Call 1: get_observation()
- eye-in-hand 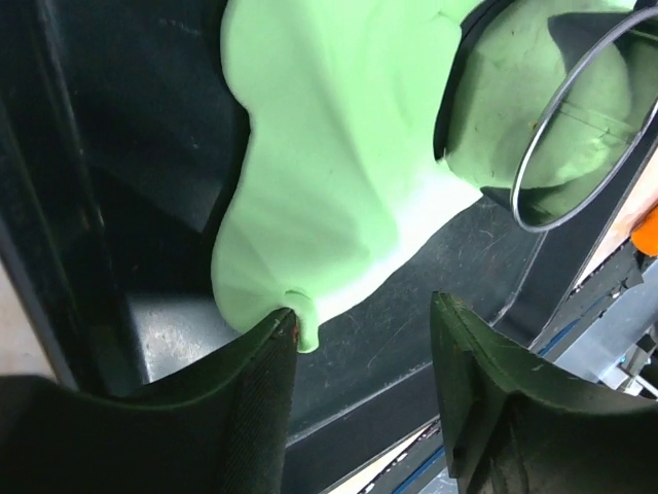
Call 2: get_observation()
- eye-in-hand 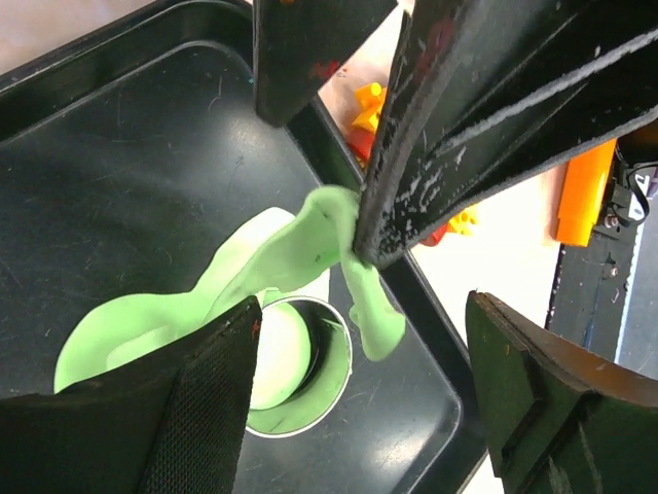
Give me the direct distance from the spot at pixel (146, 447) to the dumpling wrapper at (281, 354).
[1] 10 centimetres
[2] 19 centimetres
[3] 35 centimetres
[2]
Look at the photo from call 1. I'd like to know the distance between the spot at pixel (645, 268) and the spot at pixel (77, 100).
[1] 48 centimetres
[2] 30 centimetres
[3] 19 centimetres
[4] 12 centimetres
[1]
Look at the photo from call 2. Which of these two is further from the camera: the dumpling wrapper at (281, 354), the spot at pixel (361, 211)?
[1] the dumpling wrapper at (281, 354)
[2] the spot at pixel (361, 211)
[1]
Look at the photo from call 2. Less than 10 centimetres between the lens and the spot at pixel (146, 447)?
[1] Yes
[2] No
[1]
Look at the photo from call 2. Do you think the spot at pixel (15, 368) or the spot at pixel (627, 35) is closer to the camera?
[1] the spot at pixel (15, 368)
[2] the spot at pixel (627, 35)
[2]
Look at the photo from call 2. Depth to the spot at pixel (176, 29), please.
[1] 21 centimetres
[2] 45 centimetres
[1]
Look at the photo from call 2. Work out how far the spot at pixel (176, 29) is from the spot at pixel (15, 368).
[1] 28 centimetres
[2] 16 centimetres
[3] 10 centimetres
[2]
